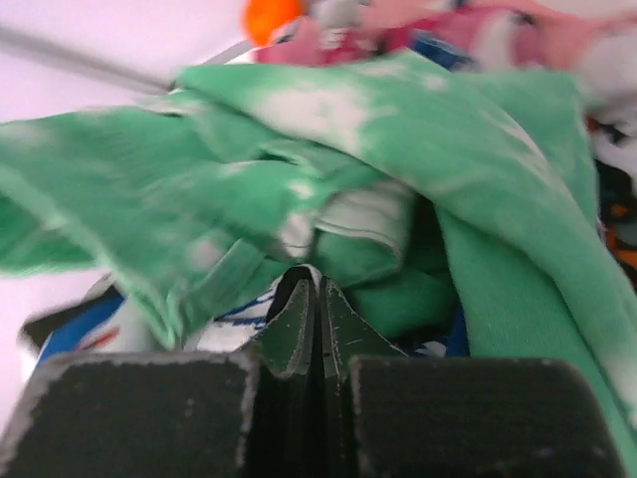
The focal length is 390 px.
Prompt: which of the spot at pixel (336, 325) and the spot at pixel (51, 405) does the camera see from farther away
Response: The spot at pixel (336, 325)

Prompt: dist the spot at pixel (180, 398) to the spot at pixel (61, 413)? I need it in cm.
Response: 1.0 centimeters

Prompt: What distance is the spot at pixel (180, 398) from the camera at? I need it in cm.
Response: 3.2 centimeters

Prompt: If I drew a straight line from the spot at pixel (51, 405) to the spot at pixel (336, 325), how long would it be? I need it in cm.
Response: 6.8 centimeters

Prompt: The spot at pixel (601, 85) — depth? I need it in cm.
Response: 23.6 centimeters

Prompt: Where along the depth axis is the spot at pixel (61, 413), counting from the camera? I need it in cm.
Response: 3.2 centimeters

